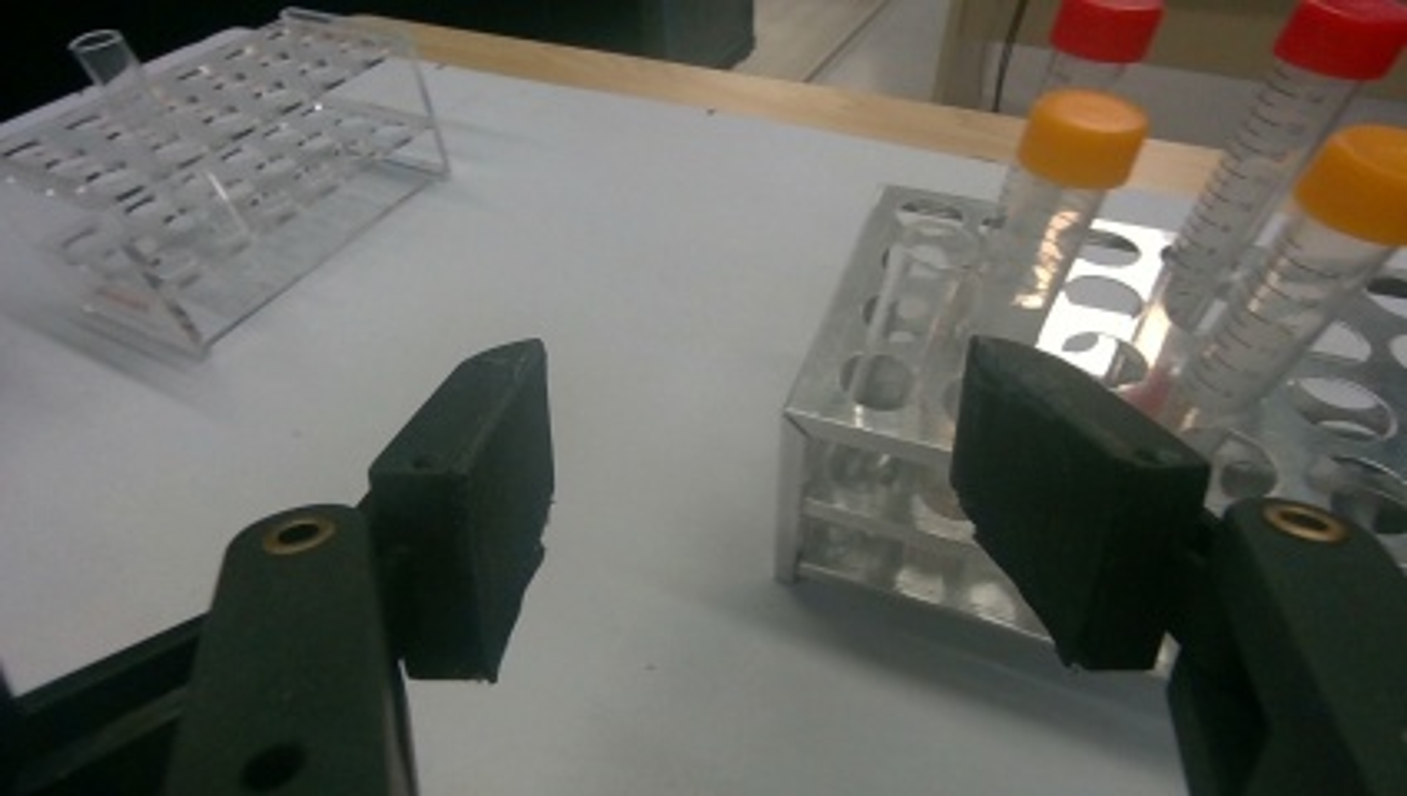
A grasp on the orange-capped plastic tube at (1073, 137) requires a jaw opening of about 2.0 cm.
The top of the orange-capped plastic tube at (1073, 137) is 12.8 cm above the work surface.
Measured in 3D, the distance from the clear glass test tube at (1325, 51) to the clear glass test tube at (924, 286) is 9.0 cm.
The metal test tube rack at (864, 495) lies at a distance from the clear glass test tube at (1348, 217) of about 10.4 cm.
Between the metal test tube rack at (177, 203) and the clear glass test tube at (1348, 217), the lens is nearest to the clear glass test tube.
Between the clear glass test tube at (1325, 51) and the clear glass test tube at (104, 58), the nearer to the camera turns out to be the clear glass test tube at (1325, 51).
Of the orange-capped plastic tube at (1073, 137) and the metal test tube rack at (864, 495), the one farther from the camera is the metal test tube rack.
